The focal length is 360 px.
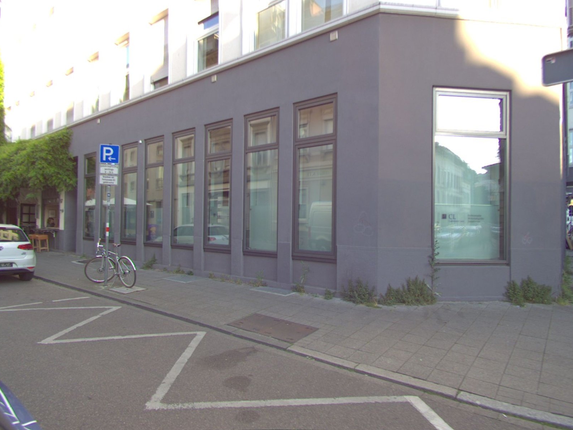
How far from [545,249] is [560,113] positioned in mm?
2475

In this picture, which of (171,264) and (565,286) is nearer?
(565,286)

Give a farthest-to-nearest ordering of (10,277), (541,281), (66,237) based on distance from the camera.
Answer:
1. (66,237)
2. (10,277)
3. (541,281)

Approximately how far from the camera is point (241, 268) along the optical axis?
27.2 ft

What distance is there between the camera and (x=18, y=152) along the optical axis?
1560 cm

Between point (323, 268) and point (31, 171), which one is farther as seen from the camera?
point (31, 171)

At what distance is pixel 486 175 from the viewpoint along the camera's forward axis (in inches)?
277

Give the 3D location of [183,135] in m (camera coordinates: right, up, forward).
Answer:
(-2.86, 2.14, 9.87)

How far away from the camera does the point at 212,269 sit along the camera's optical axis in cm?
904

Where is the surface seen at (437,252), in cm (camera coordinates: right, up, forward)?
(273, -65, 648)

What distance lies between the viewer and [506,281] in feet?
21.4

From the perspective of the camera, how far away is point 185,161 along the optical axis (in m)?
9.73

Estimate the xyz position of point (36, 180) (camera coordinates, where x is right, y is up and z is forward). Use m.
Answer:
(-9.83, 1.31, 14.01)

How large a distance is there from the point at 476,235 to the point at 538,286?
52.3 inches

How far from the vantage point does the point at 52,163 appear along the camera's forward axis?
1417 cm

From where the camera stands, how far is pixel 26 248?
8.97 m

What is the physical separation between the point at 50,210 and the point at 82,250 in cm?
496

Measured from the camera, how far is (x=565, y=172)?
6.73 meters

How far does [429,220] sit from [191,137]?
721cm

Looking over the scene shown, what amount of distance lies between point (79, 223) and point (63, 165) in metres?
2.60

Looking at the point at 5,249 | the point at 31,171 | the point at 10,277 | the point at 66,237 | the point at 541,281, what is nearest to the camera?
the point at 541,281

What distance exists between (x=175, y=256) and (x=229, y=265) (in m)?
2.18

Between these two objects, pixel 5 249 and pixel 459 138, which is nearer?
pixel 459 138
